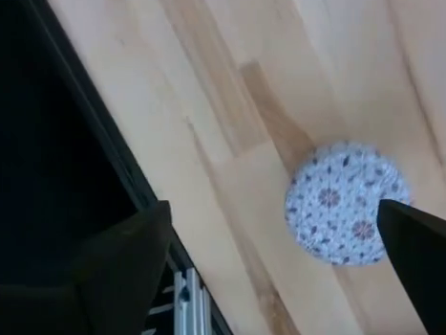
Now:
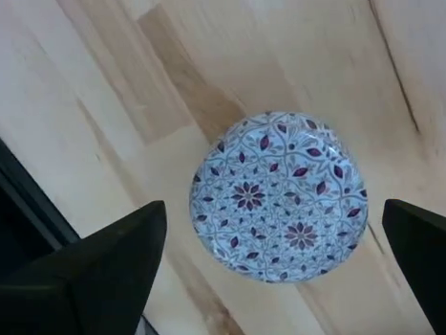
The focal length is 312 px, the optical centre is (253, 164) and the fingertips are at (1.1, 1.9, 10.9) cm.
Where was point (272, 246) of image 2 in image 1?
[341, 235]
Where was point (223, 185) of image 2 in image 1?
[312, 188]
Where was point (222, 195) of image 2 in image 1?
[310, 195]
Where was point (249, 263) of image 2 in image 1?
[322, 247]
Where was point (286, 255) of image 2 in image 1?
[350, 243]
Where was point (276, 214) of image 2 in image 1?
[347, 212]
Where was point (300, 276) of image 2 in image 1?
[358, 261]
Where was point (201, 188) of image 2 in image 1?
[296, 188]
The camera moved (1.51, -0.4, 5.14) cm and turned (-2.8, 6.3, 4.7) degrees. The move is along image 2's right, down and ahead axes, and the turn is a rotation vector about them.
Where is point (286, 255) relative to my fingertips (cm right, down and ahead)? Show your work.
Same point in image 1: (350, 243)
Lens distortion: small
Corrected for the turn = (350, 243) rotated by (2.8, -6.3, -4.7) degrees = (318, 218)
Disparity in y = 218 − 255 = -37 px
Pixels from centre = 218 − 164 = 54 px
Depth = (focal length × move down − pixels from centre × move ahead) / disparity = (312 × (-0.4) − 54 × 5.14) / (-37) = (-124.8 − 277.56) / (-37) = -402.36 / (-37) = 10.9 cm
Right of the camera = (x − centre x) × depth / focal length = (286 − 253) × 10.9 / 312 = 1.2 cm
Down from the camera = (y − centre y) × depth / focal length = (255 − 164) × 10.9 / 312 = 3.2 cm
From the fingertips = (right, down, depth) − fingertips = (1.2, 3.2, 10.9) − (1.1, 1.9, 10.9) = (0.1, 1.3, 0.0) cm
Would closing now pinch that exact spot? maybe
